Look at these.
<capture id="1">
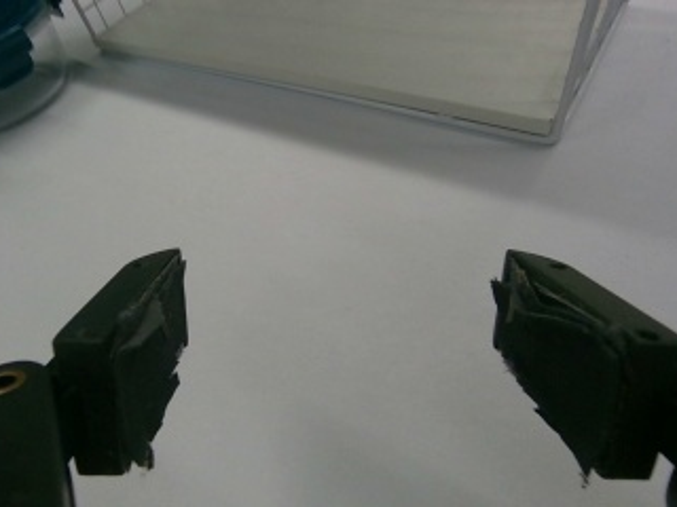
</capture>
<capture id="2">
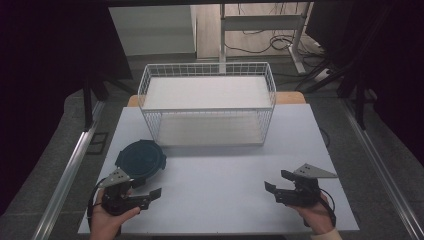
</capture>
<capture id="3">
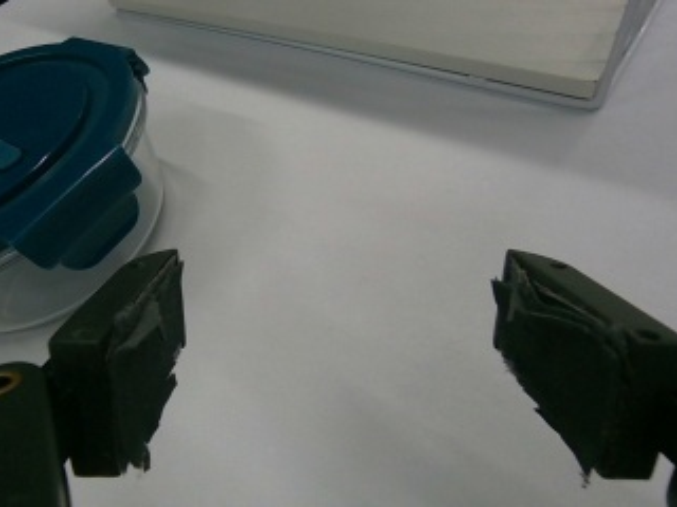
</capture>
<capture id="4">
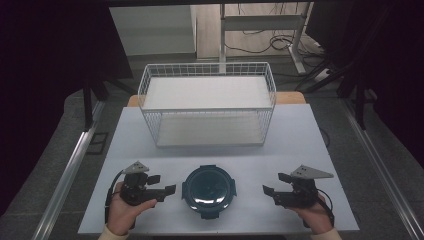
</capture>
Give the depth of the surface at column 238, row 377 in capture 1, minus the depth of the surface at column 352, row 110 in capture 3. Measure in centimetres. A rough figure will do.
-7 centimeters
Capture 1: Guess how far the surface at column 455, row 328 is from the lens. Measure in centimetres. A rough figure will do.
20 centimeters
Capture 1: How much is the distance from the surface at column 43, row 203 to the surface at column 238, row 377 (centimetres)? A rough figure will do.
19 centimeters
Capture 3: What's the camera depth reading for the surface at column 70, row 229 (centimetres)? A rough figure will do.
15 centimeters
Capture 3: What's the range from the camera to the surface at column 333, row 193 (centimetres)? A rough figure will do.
23 centimeters
